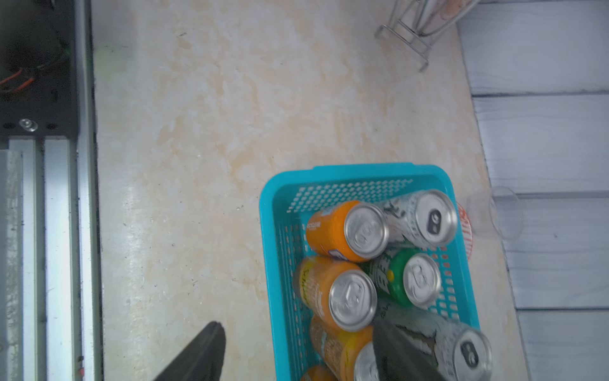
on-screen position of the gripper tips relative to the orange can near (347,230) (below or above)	Below.
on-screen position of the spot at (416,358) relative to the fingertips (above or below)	Below.
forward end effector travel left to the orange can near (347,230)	0.123 meters.
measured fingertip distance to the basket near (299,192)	0.162 meters.
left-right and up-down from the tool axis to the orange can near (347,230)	0.047 meters to the right, 0.037 meters down.
